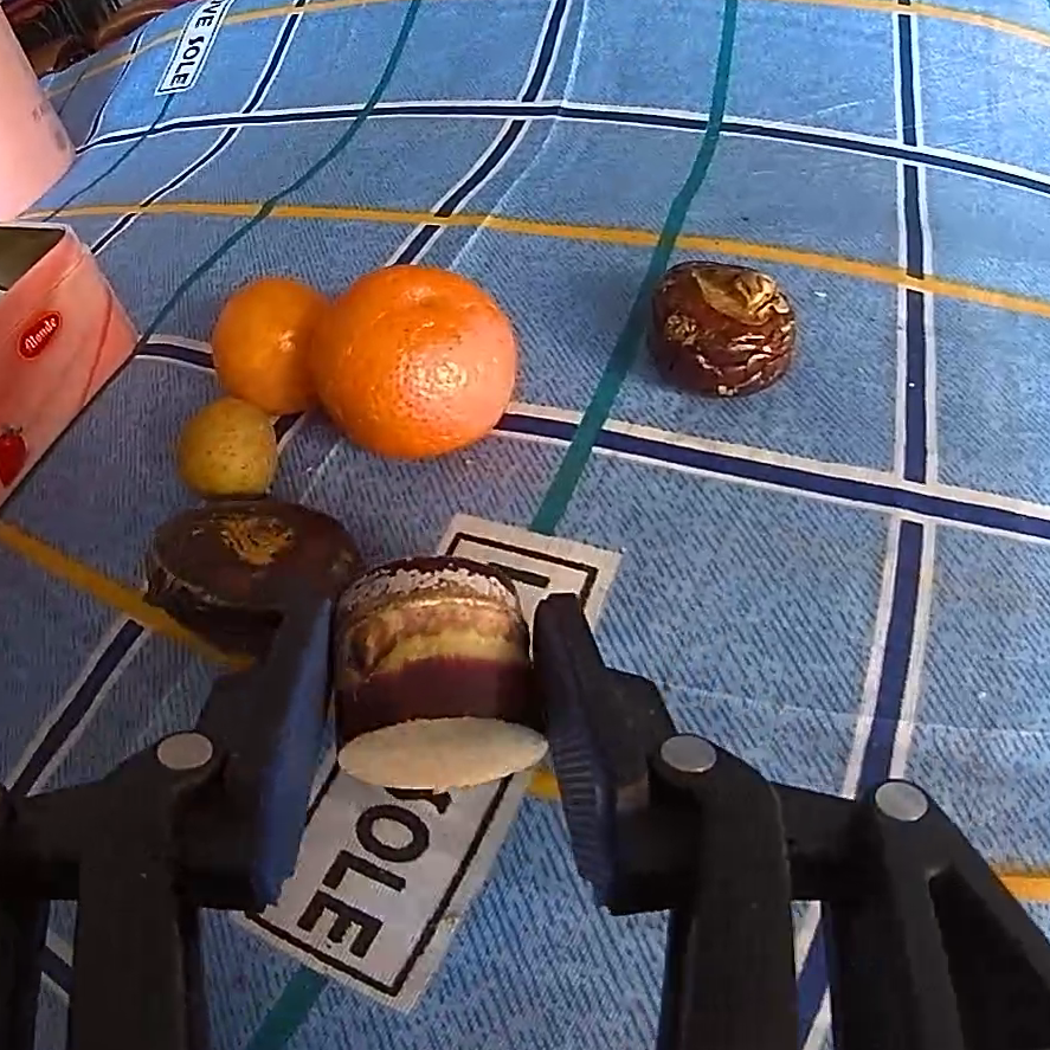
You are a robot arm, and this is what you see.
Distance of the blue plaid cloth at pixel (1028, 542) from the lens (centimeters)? 11.4 cm.
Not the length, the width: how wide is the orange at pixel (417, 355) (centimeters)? 4.5 cm.
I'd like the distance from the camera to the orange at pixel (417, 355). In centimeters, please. 15.2 cm.
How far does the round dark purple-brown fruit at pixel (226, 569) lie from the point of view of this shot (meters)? 0.131 m.
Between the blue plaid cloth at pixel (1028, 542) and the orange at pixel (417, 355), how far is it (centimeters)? 14.1 cm.
